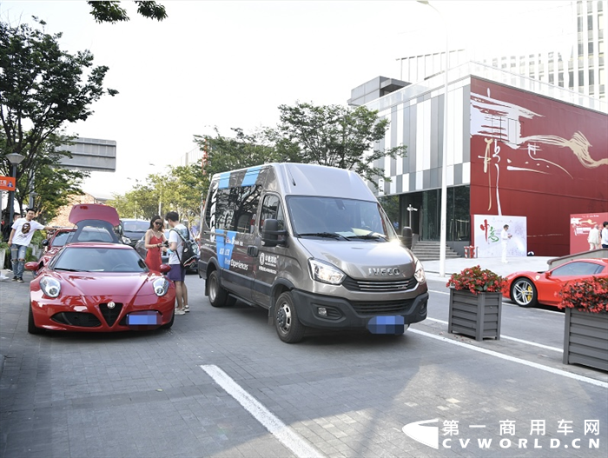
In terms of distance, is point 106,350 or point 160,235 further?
point 160,235

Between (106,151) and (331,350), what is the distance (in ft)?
88.1

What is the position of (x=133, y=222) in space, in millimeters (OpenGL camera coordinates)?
(-6984, 249, -19438)

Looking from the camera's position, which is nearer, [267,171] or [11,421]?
[11,421]

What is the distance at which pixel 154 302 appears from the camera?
641 centimetres

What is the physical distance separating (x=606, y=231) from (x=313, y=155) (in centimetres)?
1532

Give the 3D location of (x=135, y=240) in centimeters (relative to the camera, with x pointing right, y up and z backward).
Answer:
(-652, -44, -1833)

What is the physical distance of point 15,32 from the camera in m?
15.2

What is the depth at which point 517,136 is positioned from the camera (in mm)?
31391

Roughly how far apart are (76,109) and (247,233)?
12157 millimetres

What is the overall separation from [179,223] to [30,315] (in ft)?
9.74

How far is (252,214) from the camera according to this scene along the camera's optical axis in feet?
25.5

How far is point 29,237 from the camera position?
12.0 m

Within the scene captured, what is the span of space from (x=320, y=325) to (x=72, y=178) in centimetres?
2922

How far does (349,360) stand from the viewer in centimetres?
561

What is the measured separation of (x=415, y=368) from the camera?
17.4 feet

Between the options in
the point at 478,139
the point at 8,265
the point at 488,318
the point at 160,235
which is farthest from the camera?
the point at 478,139

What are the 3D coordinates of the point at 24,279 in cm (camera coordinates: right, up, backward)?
(-786, -142, -1337)

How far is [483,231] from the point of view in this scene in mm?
29203

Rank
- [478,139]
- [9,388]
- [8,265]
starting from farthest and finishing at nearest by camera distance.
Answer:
1. [478,139]
2. [8,265]
3. [9,388]

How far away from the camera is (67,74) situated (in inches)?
637

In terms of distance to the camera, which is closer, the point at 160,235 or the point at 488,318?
the point at 488,318

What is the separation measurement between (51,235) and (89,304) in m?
9.99
